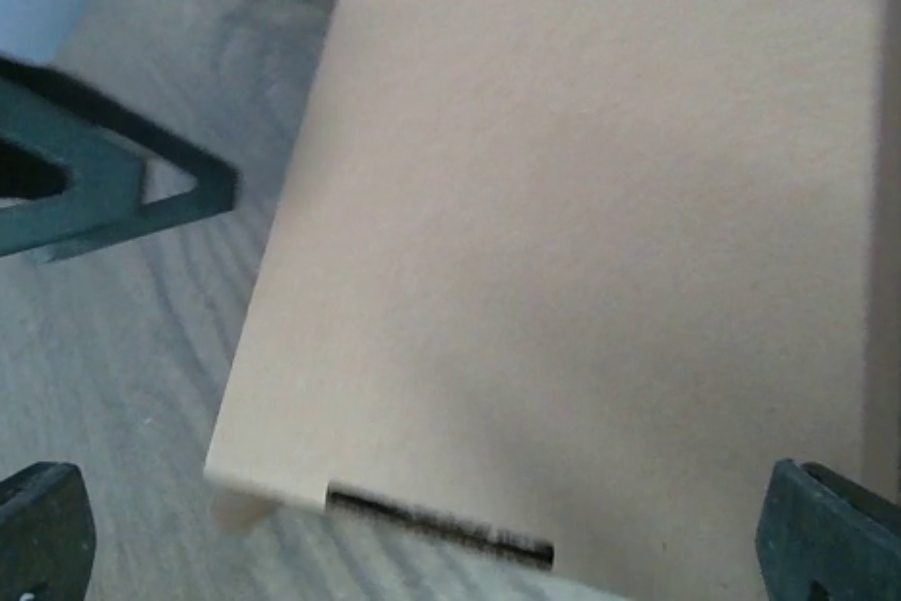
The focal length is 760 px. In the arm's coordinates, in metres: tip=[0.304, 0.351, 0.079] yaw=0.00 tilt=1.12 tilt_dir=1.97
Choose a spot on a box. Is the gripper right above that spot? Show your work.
Box: pixel (584, 260)
Going straight down, the gripper lands at: (579, 549)
Gap right in the picture ≈ 0.008 m
Gap up in the picture ≈ 0.048 m
Picture right, in the arm's axes = (cos(yaw), sin(yaw)) = (cos(0.00), sin(0.00)) = (1.000, 0.000)
Picture up, in the arm's axes = (-sin(yaw), cos(yaw)) = (0.000, 1.000)
Move = gap right × picture right + gap up × picture up = 0.008 × (1.000, 0.000) + 0.048 × (0.000, 1.000) = (0.008, 0.048) m
New position = tip + move = (0.304, 0.351) + (0.008, 0.048) = (0.312, 0.399) m
Length of the move = √(0.008² + 0.048²) = 0.049 m
Lined up (within 0.02 m)? 0.049 ≥ 0.02, so no
